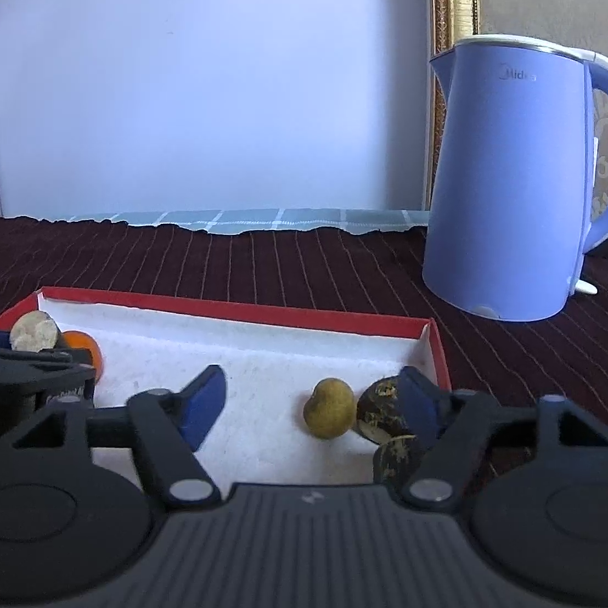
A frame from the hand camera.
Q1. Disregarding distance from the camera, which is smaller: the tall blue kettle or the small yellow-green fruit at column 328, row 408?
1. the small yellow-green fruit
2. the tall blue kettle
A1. 1

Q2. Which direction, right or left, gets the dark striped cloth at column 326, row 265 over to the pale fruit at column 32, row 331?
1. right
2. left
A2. 2

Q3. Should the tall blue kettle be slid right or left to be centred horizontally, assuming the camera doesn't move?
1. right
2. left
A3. 2

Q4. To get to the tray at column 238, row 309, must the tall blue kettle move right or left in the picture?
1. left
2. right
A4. 1

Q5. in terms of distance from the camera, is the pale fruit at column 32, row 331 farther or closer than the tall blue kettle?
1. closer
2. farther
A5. 1

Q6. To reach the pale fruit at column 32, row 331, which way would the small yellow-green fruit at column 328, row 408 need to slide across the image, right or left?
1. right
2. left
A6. 2

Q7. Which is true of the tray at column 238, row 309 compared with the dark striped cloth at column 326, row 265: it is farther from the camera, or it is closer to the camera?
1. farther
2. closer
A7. 2

